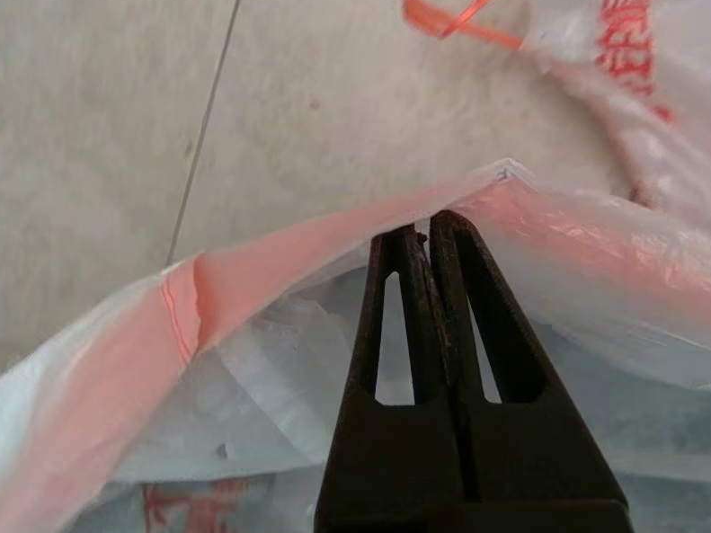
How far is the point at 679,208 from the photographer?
33.8 centimetres

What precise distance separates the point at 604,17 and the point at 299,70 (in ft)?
0.684

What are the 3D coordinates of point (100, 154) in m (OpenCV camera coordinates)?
(-0.196, -0.086, 0.449)

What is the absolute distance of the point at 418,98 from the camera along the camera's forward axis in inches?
15.82

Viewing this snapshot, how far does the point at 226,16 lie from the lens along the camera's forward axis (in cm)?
42.0

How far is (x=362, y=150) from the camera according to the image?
1.355 ft

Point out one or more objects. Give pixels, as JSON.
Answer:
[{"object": "new bag", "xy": [613, 255]}]

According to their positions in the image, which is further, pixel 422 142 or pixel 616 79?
pixel 422 142

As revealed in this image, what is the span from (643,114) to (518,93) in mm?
90

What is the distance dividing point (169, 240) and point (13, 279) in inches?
5.39

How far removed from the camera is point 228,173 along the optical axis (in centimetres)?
43.3

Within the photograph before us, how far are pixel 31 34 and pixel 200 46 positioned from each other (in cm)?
13.6

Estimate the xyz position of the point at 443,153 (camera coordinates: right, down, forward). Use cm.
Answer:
(6.1, -7.9, 40.2)

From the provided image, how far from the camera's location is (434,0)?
39.5 cm

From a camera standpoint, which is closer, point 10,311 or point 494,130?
point 494,130

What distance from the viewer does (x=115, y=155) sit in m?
0.447

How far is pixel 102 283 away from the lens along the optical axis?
0.461 meters

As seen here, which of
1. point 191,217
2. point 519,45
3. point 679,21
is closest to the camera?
point 679,21
